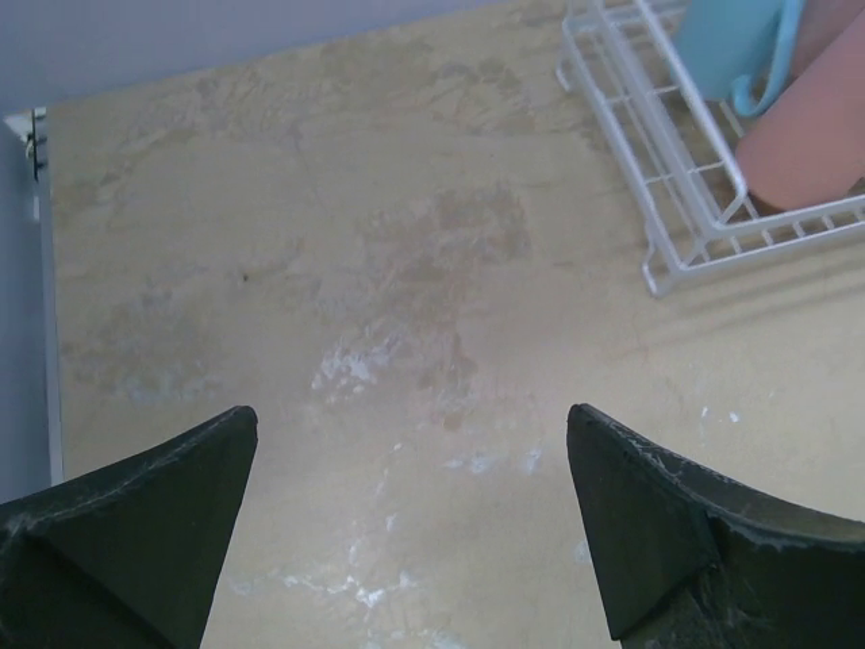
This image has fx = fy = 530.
**How far do I need to slide sideways to line up with the light blue cup? I need it in cm. Reply in plain English.**
It's 23.1 centimetres right.

**Along the gripper's forward direction, how far do the fingertips have left to the light blue cup? I need it in cm. Reply in plain English.**
34.1 centimetres in the pointing direction.

